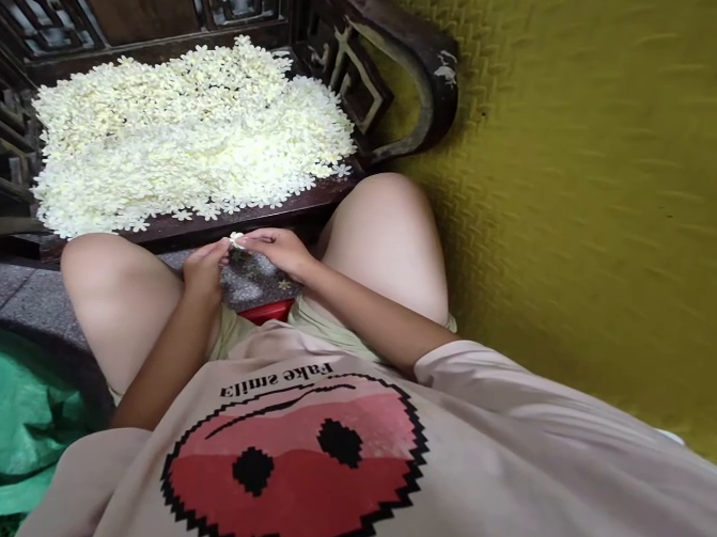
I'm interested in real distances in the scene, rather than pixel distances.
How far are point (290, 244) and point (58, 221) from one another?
0.387m

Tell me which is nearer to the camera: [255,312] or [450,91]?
[450,91]

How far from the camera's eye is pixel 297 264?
41.5 cm

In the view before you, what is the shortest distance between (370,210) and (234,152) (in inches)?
9.44

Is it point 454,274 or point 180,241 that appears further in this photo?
point 180,241

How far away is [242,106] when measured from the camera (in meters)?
0.543

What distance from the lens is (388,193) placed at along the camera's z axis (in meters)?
0.466

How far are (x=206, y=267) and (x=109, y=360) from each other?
0.596 feet

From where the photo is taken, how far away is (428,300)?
1.572 ft

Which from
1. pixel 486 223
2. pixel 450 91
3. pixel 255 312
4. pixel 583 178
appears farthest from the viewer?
pixel 255 312

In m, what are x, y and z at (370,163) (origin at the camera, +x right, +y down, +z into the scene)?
(0.023, -0.240, 0.590)

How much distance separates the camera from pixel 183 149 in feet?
1.387

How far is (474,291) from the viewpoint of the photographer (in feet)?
1.739

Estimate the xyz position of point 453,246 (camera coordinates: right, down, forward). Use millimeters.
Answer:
(127, -45, 541)

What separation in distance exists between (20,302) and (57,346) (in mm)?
191

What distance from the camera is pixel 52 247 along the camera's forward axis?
0.437 m

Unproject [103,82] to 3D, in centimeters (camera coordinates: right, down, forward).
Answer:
(-44.9, -44.7, 45.6)

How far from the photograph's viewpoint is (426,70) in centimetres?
36.5

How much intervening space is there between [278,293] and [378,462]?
0.655 m

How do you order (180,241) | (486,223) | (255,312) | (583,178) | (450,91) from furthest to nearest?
(180,241), (255,312), (486,223), (450,91), (583,178)

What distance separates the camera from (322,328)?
1.470ft

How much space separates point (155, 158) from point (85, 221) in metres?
0.179
